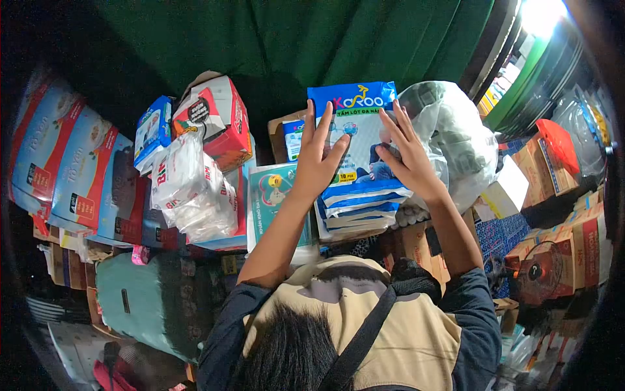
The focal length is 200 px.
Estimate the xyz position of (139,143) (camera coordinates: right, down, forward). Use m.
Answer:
(-0.601, -0.172, 0.465)

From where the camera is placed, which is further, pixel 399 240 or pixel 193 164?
pixel 399 240

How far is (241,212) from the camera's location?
0.65 m

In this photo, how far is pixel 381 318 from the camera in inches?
8.06

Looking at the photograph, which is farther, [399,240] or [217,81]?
[399,240]

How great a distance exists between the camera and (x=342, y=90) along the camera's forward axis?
0.32 metres

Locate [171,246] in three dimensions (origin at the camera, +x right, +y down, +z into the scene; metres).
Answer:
(-0.729, 0.265, 0.797)

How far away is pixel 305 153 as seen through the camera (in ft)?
1.05

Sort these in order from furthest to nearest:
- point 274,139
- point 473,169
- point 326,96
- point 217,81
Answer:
point 274,139, point 217,81, point 473,169, point 326,96

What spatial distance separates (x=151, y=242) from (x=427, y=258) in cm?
137.3

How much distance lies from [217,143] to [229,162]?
4.19 inches

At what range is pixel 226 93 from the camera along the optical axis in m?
0.55

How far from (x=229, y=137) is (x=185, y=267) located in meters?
0.76

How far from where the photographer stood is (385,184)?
333 mm

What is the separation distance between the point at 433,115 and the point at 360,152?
419mm

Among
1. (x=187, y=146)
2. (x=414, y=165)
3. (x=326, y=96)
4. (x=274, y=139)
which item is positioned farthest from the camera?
(x=274, y=139)

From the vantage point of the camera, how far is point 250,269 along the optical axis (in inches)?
13.44

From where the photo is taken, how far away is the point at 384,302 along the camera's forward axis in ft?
0.82

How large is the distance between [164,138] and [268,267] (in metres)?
0.51

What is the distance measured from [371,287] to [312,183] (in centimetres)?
19.6

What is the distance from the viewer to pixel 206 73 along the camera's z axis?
502 mm

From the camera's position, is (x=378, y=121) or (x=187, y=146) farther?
(x=187, y=146)

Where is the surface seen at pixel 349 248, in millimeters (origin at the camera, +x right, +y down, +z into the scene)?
(236, 377, 1340)
